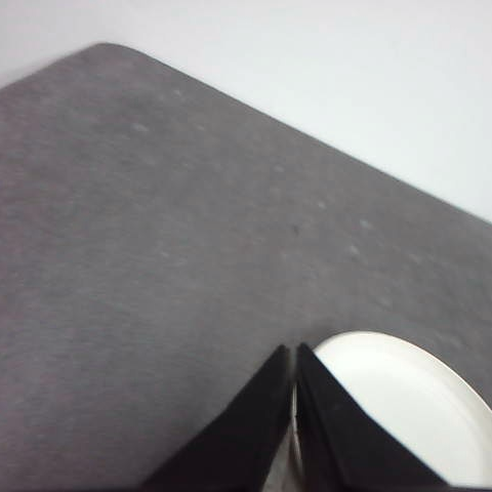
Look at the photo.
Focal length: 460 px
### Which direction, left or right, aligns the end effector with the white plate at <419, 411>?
right

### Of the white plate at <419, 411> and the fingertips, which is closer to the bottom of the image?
the white plate at <419, 411>

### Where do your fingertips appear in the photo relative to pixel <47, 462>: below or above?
above

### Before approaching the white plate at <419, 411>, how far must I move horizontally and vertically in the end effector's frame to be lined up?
10.6 cm right, 20.0 cm down

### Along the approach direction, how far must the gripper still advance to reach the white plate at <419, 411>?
21.8 cm

